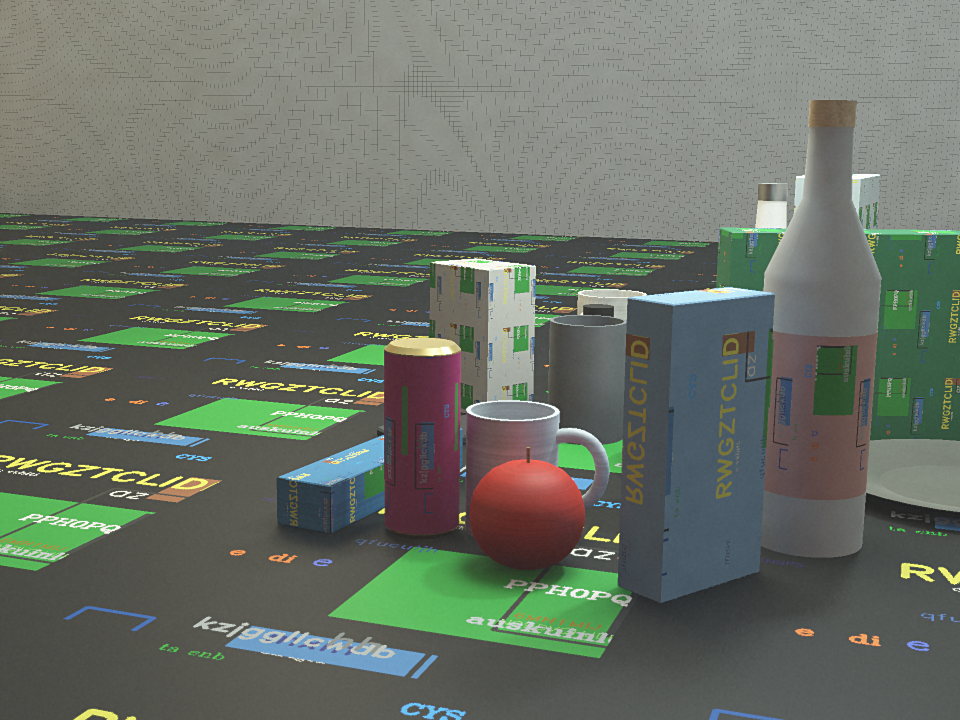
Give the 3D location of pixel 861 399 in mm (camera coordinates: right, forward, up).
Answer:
(252, 814, -26)

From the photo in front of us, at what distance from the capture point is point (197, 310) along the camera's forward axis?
6.325 ft

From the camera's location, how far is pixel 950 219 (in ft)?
10.256

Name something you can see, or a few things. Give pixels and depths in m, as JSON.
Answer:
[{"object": "bottle", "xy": [821, 355], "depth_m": 0.802}]

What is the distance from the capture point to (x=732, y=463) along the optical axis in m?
0.762

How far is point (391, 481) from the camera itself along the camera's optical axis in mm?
850

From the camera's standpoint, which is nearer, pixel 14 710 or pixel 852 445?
pixel 14 710

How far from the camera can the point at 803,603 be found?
2.440 feet

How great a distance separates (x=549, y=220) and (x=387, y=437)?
268.0cm

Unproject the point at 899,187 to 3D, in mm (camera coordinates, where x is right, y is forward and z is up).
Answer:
(1075, 3154, 442)

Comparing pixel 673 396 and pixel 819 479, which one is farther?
pixel 819 479

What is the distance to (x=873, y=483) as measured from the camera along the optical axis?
97.8 cm

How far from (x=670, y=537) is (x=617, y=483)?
26.0 centimetres

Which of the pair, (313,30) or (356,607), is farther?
(313,30)

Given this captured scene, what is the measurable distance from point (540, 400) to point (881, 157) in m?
2.163

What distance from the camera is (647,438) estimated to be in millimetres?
734

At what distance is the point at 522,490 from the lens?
30.18 inches

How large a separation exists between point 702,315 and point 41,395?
827 mm
